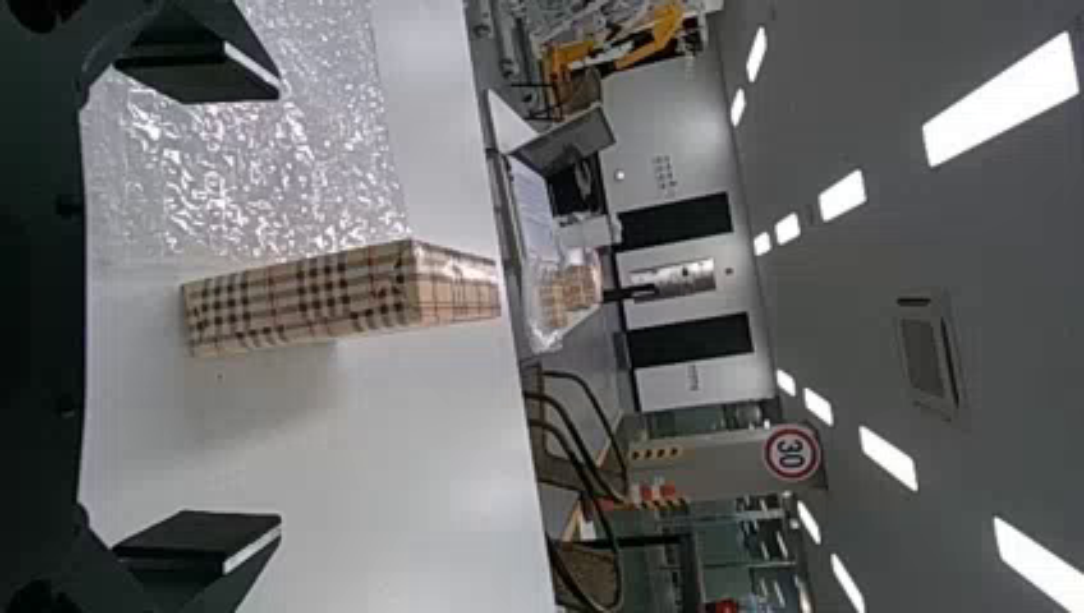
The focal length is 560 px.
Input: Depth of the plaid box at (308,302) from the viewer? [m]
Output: 0.216 m or so.
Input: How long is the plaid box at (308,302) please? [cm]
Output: It comes to about 13.8 cm.
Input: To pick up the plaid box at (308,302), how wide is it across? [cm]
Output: Looks like 3.2 cm.
